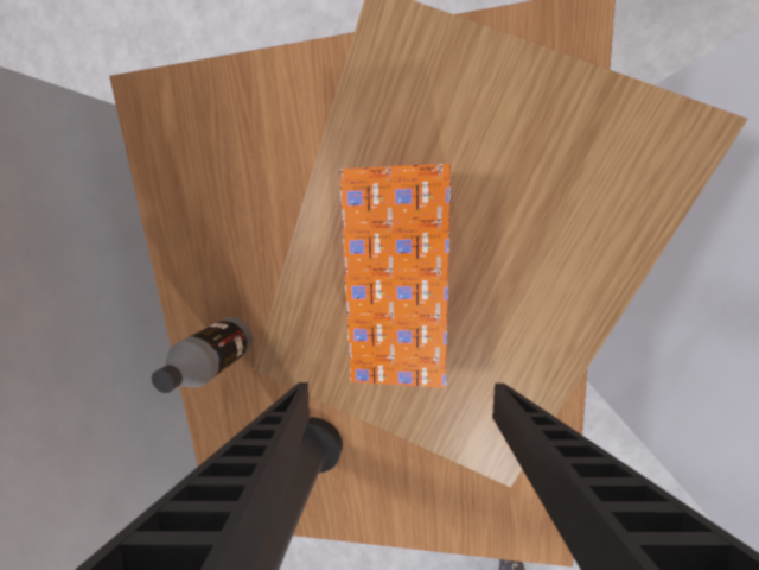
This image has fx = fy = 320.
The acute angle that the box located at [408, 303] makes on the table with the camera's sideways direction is 88°.
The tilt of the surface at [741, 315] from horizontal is 90°.
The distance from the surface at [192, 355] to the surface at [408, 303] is 10.9 inches.
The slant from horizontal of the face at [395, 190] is 0°.
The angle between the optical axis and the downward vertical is 16°.
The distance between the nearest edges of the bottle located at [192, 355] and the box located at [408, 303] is 7.1 inches.
